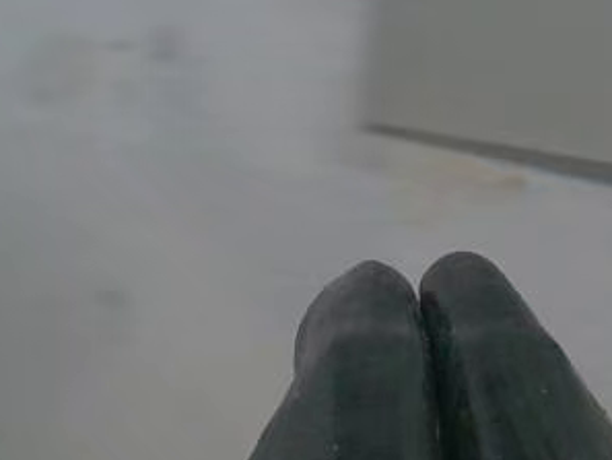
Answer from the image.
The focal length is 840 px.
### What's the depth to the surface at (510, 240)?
43.0 centimetres

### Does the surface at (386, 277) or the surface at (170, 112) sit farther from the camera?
The surface at (170, 112)

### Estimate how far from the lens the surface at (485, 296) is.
8.2 centimetres

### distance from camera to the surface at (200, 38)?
51.3 centimetres

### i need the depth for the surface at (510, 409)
6.5 centimetres

